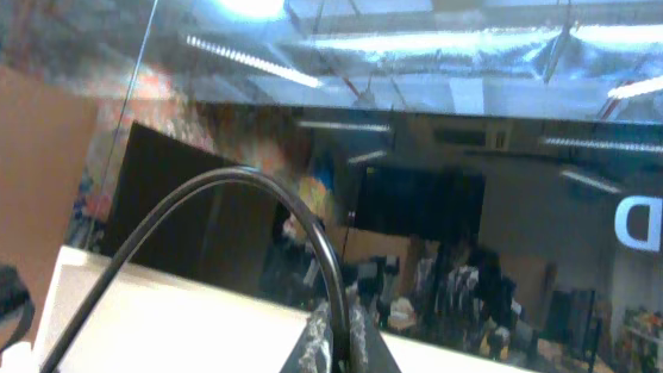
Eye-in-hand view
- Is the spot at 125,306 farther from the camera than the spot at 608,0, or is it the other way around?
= spot at 125,306
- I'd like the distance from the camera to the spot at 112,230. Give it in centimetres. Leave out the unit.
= 107.6
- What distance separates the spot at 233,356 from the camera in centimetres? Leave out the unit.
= 76.4
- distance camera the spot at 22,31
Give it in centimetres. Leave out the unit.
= 187.4
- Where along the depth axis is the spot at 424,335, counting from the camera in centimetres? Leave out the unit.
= 71.0
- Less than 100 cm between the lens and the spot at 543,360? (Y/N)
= Y
